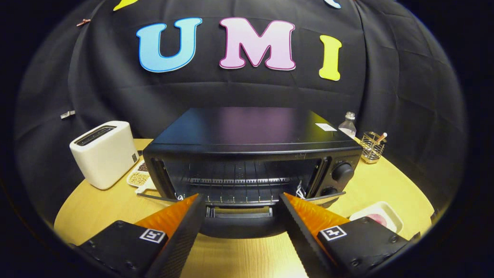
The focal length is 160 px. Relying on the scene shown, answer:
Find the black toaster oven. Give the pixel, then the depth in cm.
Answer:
[255,135], 23.1 cm

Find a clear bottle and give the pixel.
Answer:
(349, 125)

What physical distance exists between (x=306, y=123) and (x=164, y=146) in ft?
0.820

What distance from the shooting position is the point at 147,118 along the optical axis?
657mm

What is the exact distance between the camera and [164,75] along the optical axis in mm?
583

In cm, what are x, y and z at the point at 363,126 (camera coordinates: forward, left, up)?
(87.2, -81.6, 8.6)

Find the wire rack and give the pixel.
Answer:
(238,181)

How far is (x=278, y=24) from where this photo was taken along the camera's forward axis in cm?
54.1

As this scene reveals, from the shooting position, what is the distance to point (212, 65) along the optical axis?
23.91 inches

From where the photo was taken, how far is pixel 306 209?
11.0 cm

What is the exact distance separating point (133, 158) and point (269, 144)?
458mm

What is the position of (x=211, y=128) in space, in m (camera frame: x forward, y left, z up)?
(0.257, 0.059, 0.020)

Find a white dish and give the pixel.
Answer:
[385,210]

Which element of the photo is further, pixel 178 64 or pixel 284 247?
pixel 178 64

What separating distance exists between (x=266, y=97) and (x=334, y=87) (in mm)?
426

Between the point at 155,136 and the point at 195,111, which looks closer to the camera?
the point at 195,111

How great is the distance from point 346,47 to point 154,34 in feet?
3.416

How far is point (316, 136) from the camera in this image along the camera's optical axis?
0.232m

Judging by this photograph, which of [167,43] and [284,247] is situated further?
[167,43]

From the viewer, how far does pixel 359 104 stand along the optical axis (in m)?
0.833

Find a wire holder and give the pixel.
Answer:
[372,146]

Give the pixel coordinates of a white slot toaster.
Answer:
(104, 153)

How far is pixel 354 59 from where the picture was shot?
26.57 inches
